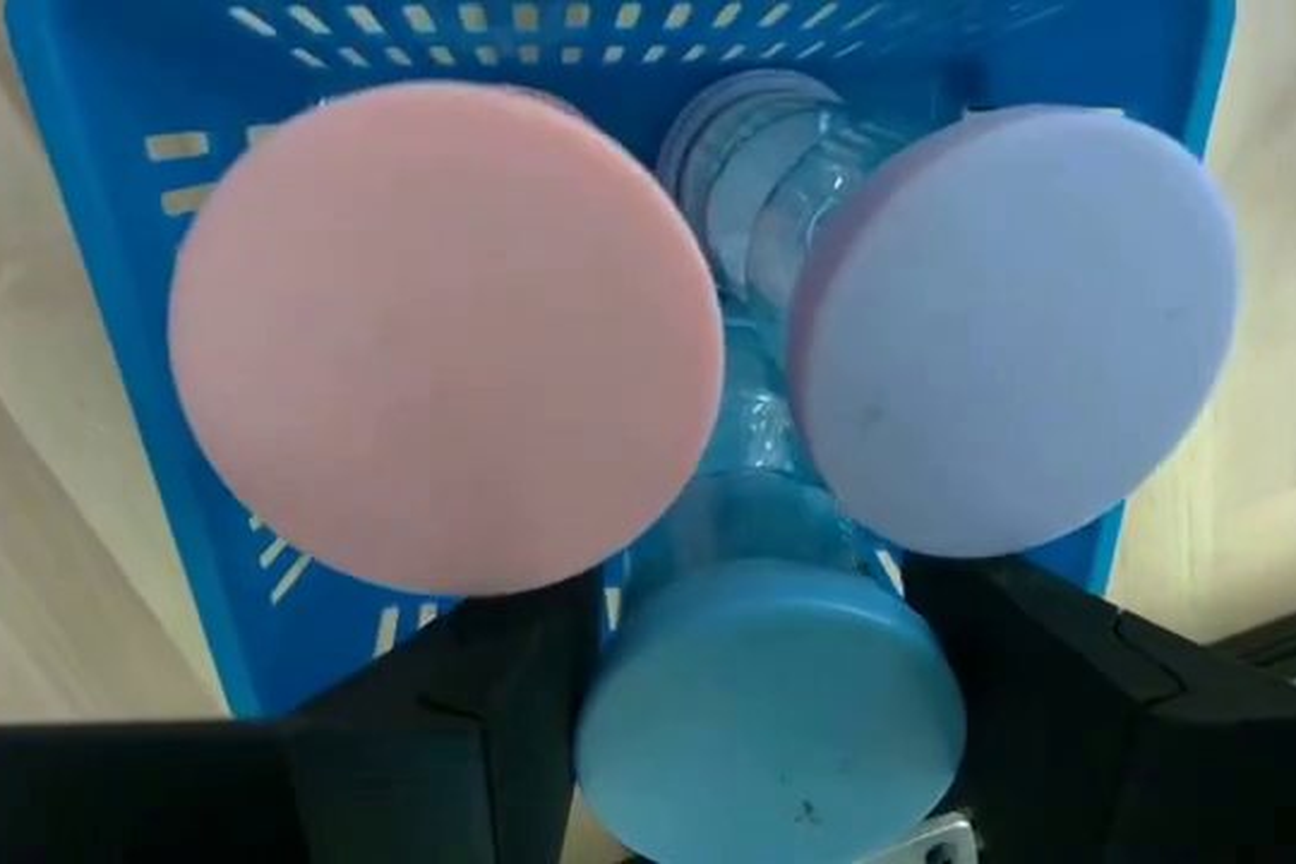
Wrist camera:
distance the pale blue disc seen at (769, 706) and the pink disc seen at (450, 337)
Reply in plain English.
Going straight from the pale blue disc seen at (769, 706) to the pink disc seen at (450, 337) covers 4.6 cm.
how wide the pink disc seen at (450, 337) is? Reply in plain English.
Measured across, the pink disc seen at (450, 337) comes to 4.2 cm.
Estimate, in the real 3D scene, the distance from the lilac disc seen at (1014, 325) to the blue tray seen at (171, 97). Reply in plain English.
Measured in 3D, the distance from the lilac disc seen at (1014, 325) to the blue tray seen at (171, 97) is 10.3 cm.
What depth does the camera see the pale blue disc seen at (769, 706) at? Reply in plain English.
Along the camera's viewing axis, the pale blue disc seen at (769, 706) is 7.7 cm out.
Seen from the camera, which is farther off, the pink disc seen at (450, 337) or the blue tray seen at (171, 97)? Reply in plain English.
Between the pink disc seen at (450, 337) and the blue tray seen at (171, 97), the greater distance from the camera belongs to the blue tray.
